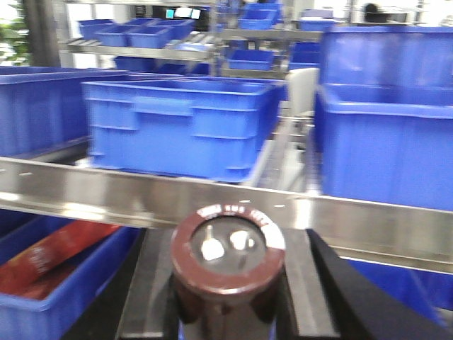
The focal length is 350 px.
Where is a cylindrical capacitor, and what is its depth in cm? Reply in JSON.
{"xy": [228, 247], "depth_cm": 9.3}
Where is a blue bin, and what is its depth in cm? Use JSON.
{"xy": [27, 319], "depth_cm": 85.5}
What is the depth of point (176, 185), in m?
0.600
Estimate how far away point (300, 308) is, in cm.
8.4
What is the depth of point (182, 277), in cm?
8.2
